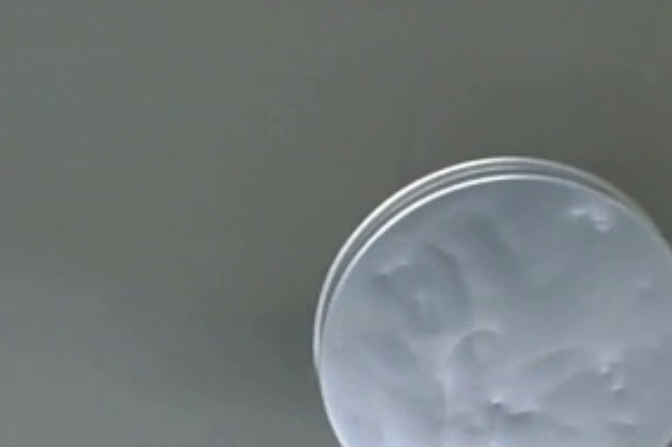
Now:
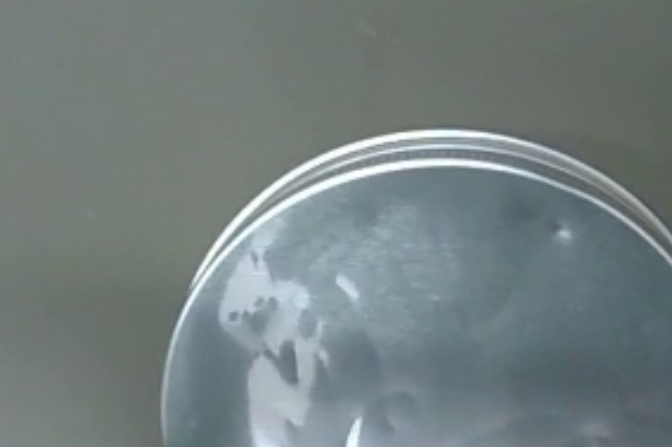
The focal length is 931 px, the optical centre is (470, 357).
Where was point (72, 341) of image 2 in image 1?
[188, 290]
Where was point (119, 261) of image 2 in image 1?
[228, 230]
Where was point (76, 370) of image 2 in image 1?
[189, 311]
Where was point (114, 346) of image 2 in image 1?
[219, 293]
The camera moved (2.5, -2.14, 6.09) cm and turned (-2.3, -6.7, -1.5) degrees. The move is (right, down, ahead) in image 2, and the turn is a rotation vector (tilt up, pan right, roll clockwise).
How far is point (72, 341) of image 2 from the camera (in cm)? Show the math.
Same point in image 1: (188, 290)
Lens distortion: small
Corrected for the turn = (188, 290) rotated by (2.3, 6.7, 1.5) degrees = (305, 249)
Shift in x = 305 − 72 = 233 px
Pixels from centre = 305 − 470 = -165 px
Depth = (focal length × move right − pixels from centre × move ahead) / shift = (931 × 2.5 − (-165) × 6.09) / 233 = (2327.5 − (-1004.85)) / 233 = 3332.35 / 233 = 14.3 cm
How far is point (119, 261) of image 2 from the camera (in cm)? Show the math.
Same point in image 1: (228, 230)
Lens distortion: small
Corrected for the turn = (228, 230) rotated by (2.3, 6.7, 1.5) degrees = (344, 190)
Shift in x = 344 − 119 = 225 px
Pixels from centre = 344 − 470 = -126 px
Depth = (focal length × move right − pixels from centre × move ahead) / shift = (931 × 2.5 − (-126) × 6.09) / 225 = (2327.5 − (-767.34)) / 225 = 3094.84 / 225 = 13.8 cm
